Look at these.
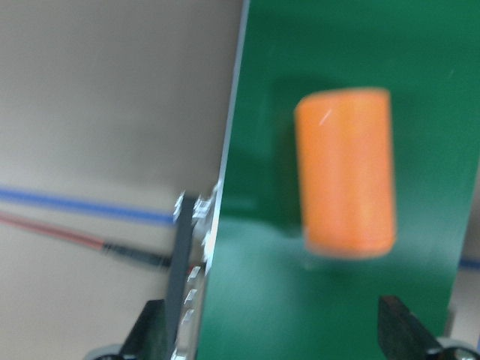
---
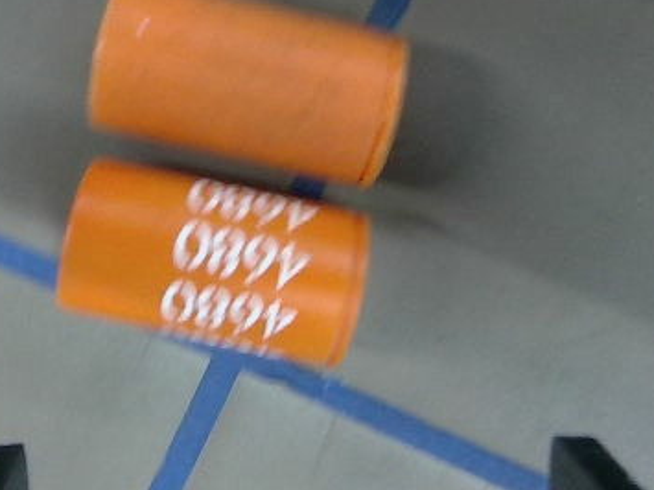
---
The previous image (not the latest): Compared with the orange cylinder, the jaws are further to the left in the image.
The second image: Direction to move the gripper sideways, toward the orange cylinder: left.
